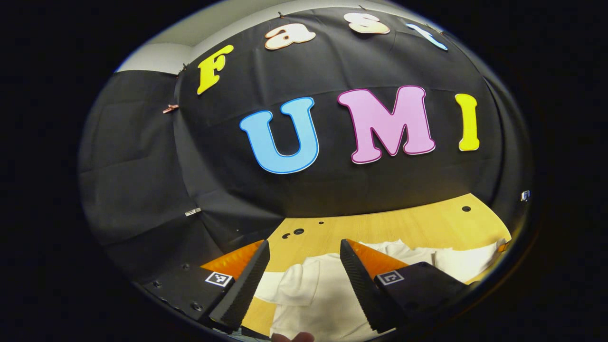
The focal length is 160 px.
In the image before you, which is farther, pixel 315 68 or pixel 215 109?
pixel 215 109

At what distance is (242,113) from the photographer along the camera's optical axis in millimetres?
594

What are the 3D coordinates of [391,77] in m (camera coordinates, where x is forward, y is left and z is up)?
(0.389, -0.335, 0.418)

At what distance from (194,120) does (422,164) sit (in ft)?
3.84

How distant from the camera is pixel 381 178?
1.840 feet

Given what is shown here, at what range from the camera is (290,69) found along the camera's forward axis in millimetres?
480

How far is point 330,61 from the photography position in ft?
1.42

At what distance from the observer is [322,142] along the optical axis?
0.56 metres

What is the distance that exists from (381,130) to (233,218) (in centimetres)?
90.8

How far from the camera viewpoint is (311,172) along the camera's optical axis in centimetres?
63.0

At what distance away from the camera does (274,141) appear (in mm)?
604

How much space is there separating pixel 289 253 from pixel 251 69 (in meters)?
0.93

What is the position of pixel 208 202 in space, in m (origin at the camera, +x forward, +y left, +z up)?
(0.759, 0.557, -0.190)

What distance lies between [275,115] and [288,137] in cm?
12.2

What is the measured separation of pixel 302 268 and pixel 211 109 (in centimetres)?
91.0

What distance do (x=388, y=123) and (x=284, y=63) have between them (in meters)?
0.50

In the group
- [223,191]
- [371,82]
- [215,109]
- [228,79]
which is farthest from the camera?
[223,191]

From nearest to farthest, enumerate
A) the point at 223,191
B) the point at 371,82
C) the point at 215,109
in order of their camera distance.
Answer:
1. the point at 371,82
2. the point at 215,109
3. the point at 223,191

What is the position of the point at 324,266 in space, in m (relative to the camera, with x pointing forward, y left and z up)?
(0.414, -0.072, -0.348)

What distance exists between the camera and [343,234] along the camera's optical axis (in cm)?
60.0

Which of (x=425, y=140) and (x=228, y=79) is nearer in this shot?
(x=425, y=140)

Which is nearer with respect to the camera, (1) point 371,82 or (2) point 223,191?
(1) point 371,82

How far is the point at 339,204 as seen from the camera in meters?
0.69
